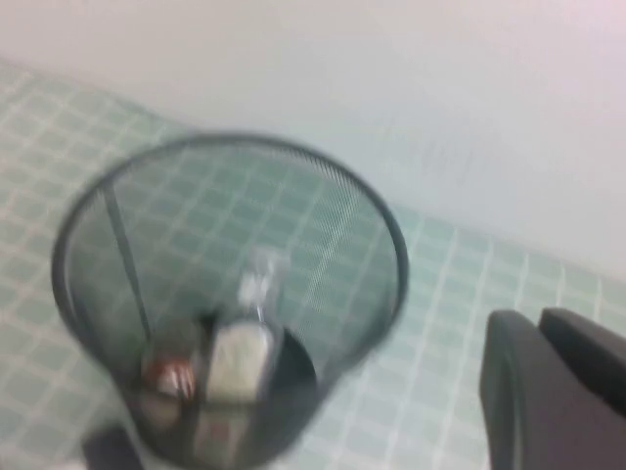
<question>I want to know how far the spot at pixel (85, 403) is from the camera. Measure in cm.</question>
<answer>59.9 centimetres</answer>
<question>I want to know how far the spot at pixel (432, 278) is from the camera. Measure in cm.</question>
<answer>75.6 centimetres</answer>
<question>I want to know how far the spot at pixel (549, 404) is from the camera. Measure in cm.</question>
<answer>7.7 centimetres</answer>
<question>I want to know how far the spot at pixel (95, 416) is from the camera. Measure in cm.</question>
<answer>59.2 centimetres</answer>
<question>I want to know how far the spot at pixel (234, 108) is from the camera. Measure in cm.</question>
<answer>76.7 centimetres</answer>
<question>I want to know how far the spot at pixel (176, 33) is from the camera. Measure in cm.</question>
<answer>71.4 centimetres</answer>
